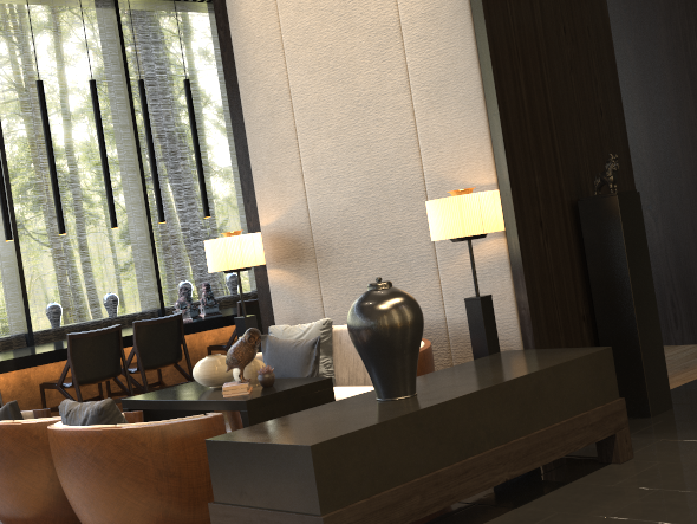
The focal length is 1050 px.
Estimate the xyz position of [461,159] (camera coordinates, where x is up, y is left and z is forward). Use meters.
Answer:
(0.56, -0.61, 5.77)

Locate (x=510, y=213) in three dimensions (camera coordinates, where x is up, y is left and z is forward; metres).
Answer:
(0.25, -0.84, 5.58)

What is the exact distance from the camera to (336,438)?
3604 mm

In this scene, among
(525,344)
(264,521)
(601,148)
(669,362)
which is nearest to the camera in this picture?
(264,521)

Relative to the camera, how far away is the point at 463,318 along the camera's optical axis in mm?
5888

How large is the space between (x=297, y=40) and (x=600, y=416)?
3.06 meters

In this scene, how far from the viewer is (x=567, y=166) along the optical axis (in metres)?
5.95

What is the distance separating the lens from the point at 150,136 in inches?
353

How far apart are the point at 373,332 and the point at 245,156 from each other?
308 centimetres

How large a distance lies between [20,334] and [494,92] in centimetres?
547

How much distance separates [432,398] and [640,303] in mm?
2072

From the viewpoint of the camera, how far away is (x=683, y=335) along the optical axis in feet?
27.2

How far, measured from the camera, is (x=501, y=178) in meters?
5.60

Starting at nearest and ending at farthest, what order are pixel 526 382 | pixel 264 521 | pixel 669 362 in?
pixel 264 521, pixel 526 382, pixel 669 362

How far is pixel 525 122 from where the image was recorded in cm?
570

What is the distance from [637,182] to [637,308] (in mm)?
2858

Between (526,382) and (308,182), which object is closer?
(526,382)

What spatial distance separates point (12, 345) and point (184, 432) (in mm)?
5566

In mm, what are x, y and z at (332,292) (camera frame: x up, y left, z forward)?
(-192, 103, 6562)

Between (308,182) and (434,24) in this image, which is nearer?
(434,24)

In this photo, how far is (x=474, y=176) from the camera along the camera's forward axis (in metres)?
5.72

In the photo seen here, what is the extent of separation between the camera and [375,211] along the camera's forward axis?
6.24 metres

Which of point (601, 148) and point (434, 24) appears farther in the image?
point (601, 148)
